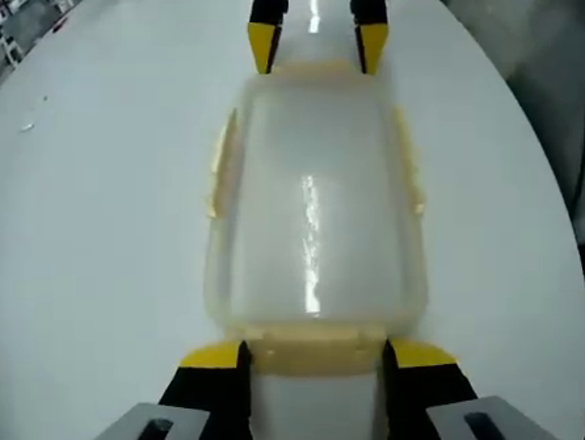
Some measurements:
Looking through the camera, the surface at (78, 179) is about 189 millimetres away.
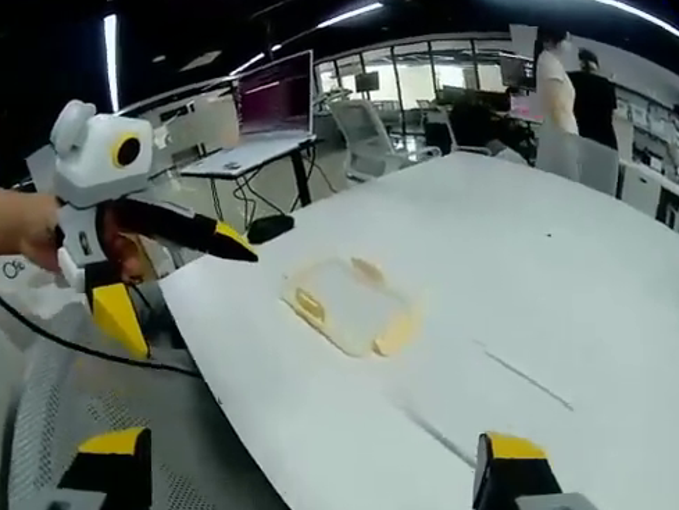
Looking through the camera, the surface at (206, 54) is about 3898 millimetres away.
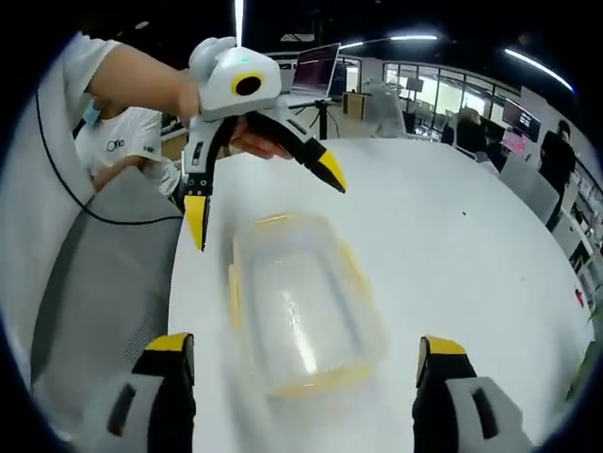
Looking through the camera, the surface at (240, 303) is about 227 millimetres away.
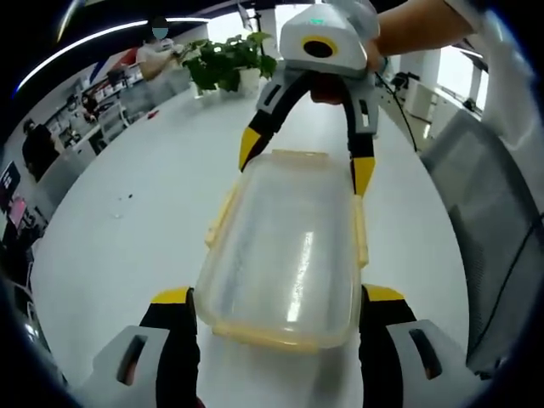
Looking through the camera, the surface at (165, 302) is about 74 millimetres away.
